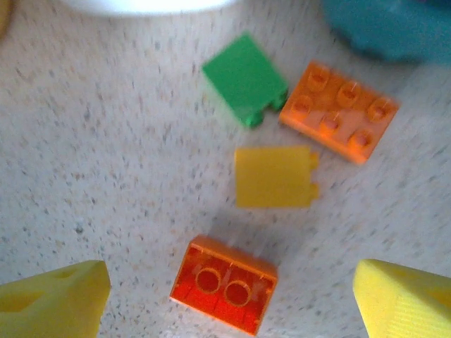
Operator: To get the six-stud orange brick at (340, 120) more centred, should the arm rotate the camera a bit right?
Robot: yes
Operator: Turn the image a quarter turn counterclockwise. Which of the orange-red brick at (224, 282) or the six-stud orange brick at (340, 120) would then be further right?
Robot: the orange-red brick
Operator: If this photo were printed on thin paper and viewed through the back against a light, would the six-stud orange brick at (340, 120) appear to the right or left of the green brick at (243, 79)?
Robot: left
